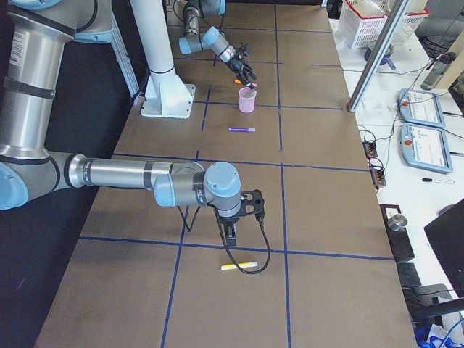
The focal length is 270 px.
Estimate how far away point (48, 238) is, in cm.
100.7
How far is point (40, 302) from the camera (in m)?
0.994
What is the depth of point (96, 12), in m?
0.620
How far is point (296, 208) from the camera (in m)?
1.112
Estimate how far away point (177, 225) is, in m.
1.061
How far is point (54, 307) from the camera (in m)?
0.899
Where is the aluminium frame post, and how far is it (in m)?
(395, 11), 1.026 m
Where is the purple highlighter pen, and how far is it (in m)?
(231, 128), 1.360 m
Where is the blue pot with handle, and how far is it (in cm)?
(386, 59), 176.5 cm
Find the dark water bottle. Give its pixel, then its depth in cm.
(440, 64), 161.7 cm
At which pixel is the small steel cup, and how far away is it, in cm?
(396, 222), 108.4 cm
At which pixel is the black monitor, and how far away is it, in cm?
(445, 233), 90.9 cm
